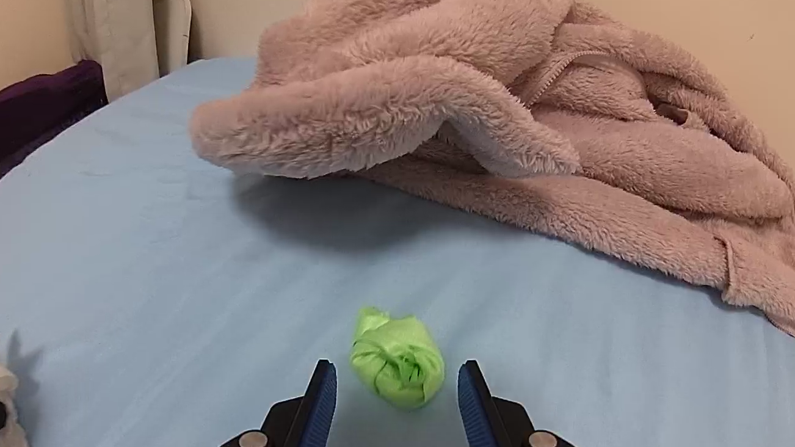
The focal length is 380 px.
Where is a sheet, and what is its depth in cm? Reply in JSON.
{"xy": [153, 251], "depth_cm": 22.2}
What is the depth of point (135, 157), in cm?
31.7
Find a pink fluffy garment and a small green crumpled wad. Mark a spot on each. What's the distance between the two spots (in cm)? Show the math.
Pink fluffy garment: pixel (519, 129), depth ≈ 15.4 cm
Small green crumpled wad: pixel (397, 367), depth ≈ 15.5 cm
Gap in the image plane ≈ 11.8 cm
Depth gap = 15.5 - 15.4 = 0.1 cm
Straight-line distance = √(gap in the image plane² + depth gap²) = √(11.8² + 0.1²) = 11.8 cm
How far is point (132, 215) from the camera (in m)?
0.25
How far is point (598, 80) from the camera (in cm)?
23.1
